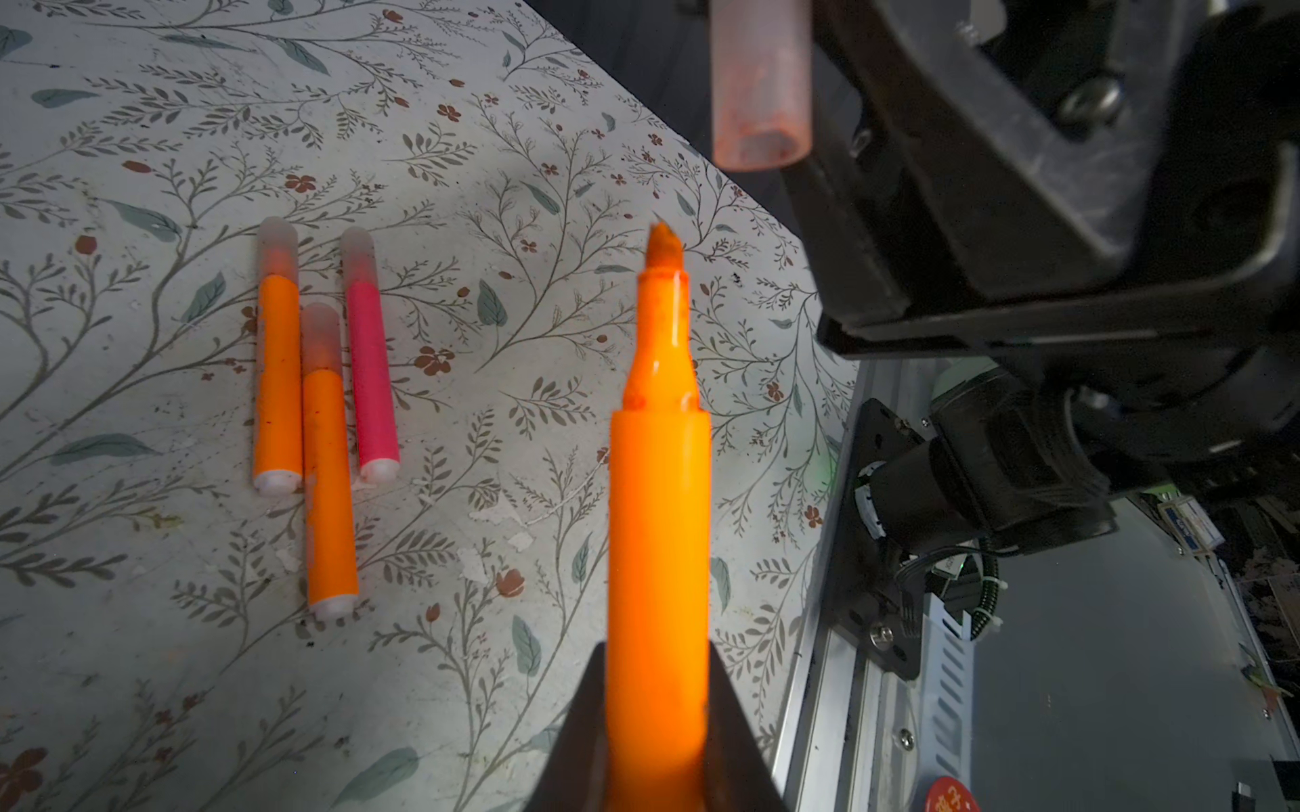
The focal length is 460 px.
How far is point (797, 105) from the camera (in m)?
0.068
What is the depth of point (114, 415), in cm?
17.4
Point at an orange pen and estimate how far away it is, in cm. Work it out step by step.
Location: (661, 452)
Edge pixels: (610, 517), (708, 518)
Span in the image = √((708 − 610)² + (518 − 517)²) = 98 px
True span ≈ 1.4 cm
Depth = focal length × true span ÷ span in the image = 460 × 1.4 ÷ 98 = 6.6 cm
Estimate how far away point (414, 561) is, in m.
0.197
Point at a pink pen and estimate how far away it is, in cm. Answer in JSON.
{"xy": [372, 387], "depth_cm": 21.0}
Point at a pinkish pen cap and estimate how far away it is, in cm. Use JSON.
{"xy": [322, 348], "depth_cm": 20.9}
